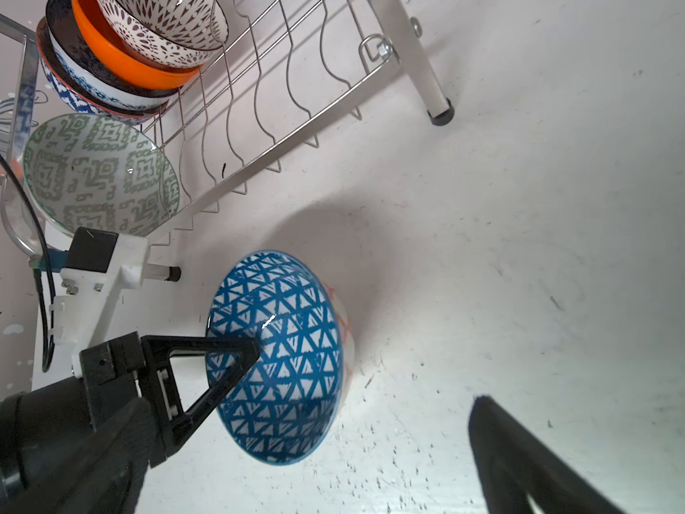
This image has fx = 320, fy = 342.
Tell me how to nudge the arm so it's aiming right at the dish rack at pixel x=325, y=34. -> Right: 1.6 cm, up: 10.5 cm
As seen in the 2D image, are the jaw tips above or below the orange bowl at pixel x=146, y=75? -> Below
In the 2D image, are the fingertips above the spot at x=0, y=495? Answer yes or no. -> Yes
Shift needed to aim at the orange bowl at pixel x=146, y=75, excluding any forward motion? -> Left: 14.2 cm, up: 7.4 cm
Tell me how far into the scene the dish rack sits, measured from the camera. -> Approx. 30.2 cm
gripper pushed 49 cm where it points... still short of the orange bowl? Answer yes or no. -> No
